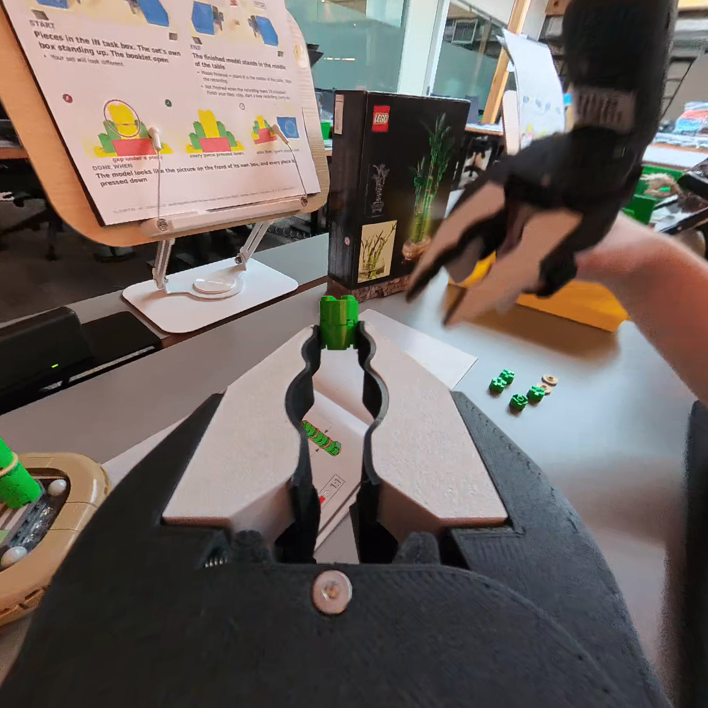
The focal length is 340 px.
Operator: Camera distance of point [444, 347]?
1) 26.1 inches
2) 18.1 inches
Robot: 2
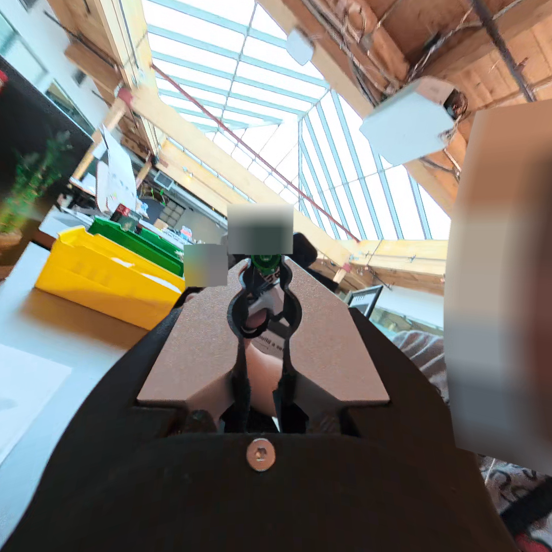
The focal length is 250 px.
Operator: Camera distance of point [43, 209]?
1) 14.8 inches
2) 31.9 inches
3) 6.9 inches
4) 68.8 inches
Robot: 1
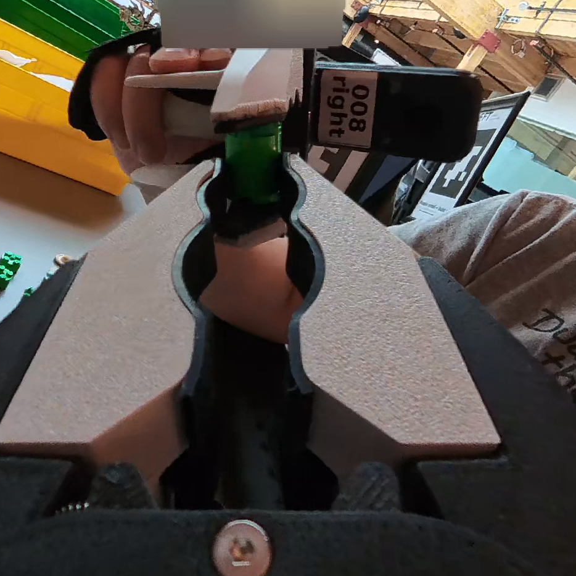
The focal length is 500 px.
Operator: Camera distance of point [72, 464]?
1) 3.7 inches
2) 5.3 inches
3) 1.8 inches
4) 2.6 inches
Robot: 4
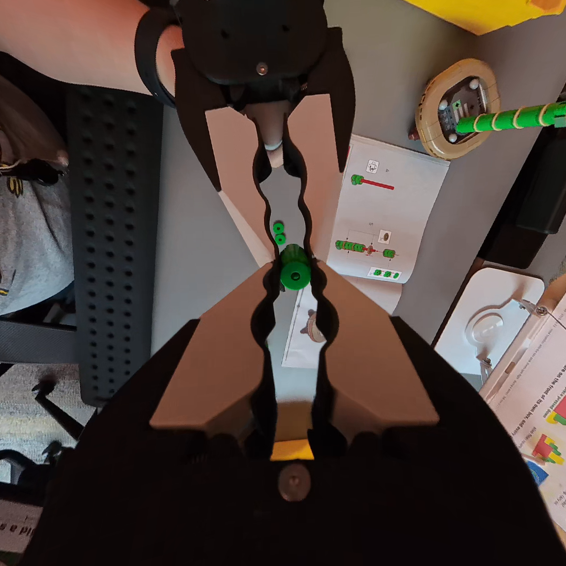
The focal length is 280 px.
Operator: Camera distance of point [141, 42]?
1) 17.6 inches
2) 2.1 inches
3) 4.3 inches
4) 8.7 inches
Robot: 4
